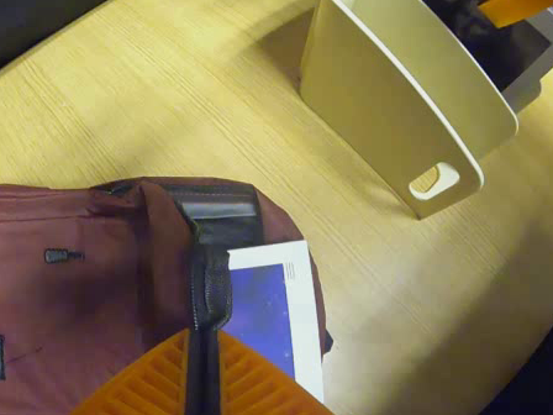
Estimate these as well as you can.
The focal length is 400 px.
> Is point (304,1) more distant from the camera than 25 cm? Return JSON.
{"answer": true}
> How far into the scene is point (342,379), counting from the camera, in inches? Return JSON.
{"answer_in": 16.4}
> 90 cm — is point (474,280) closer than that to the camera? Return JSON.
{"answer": true}
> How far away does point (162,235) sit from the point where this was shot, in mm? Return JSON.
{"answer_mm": 348}
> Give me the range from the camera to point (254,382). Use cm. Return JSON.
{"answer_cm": 11.0}
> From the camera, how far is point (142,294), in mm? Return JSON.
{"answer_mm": 345}
